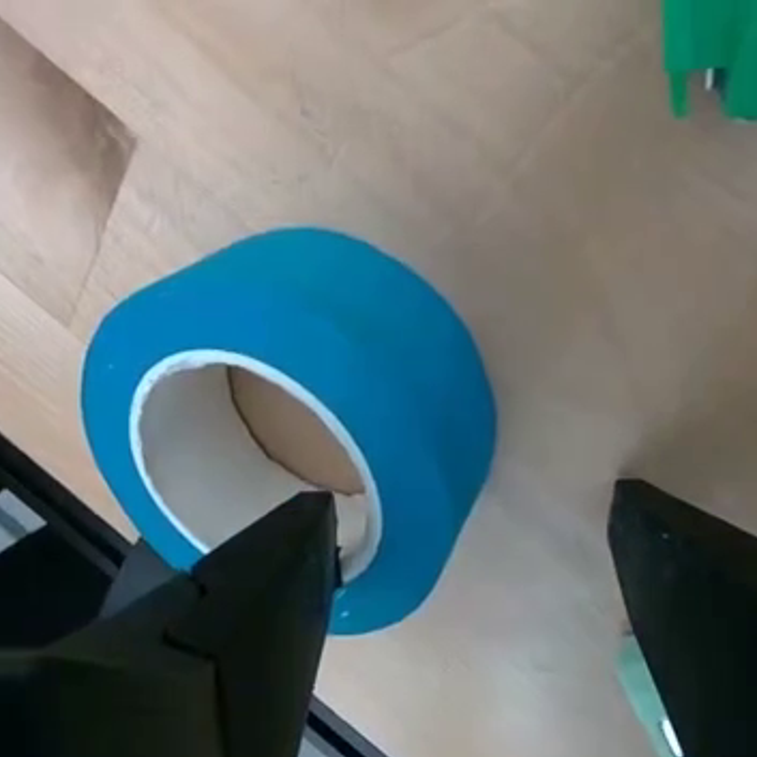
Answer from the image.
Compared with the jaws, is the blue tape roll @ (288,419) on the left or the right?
left
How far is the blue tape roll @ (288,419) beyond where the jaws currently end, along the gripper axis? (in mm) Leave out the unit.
18
